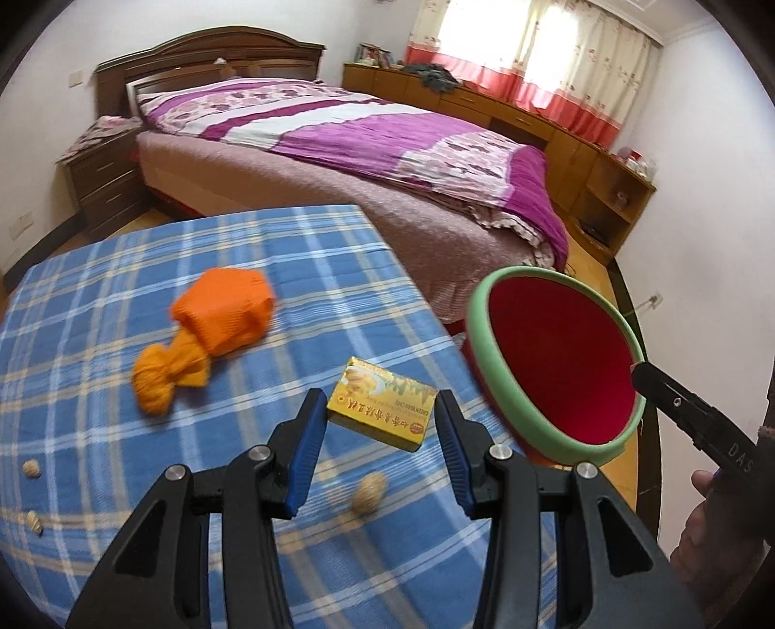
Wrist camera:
Input: Could you estimate the x, y, z coordinates of the walnut-like shell relative to the camera? I'd like them in mm, and the axes are x right, y up, z forward.
Output: (-8, -104, 158)
Input: Express the location of the orange knitted hat relative to the camera as a 3D vector in mm, with the axes being x right, y up, z forward.
Output: (-124, -10, 191)
